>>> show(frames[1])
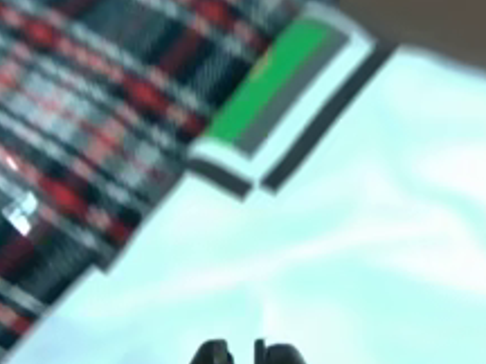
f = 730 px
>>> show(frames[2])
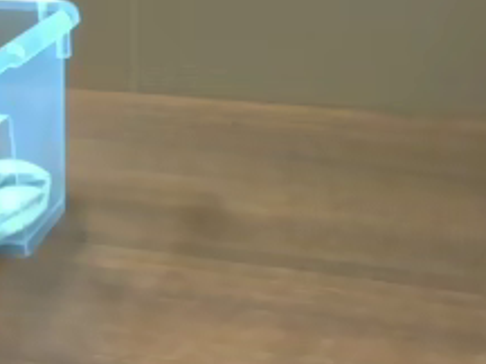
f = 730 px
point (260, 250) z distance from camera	46 cm
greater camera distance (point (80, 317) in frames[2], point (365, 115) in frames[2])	point (365, 115) in frames[2]
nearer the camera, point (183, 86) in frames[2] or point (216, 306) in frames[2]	point (216, 306) in frames[2]
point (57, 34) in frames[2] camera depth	41 cm
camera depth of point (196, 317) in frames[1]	19 cm
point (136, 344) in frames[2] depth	39 cm
